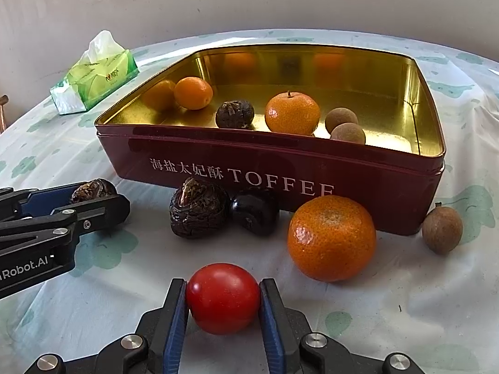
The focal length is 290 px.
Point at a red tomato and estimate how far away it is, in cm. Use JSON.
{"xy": [223, 296], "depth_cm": 10.4}
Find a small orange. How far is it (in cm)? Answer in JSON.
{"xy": [194, 93], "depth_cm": 26.1}
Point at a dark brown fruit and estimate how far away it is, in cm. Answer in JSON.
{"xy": [444, 224], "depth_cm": 10.9}
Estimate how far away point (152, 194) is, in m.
0.201
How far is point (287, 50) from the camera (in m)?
0.250
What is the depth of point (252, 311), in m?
0.108
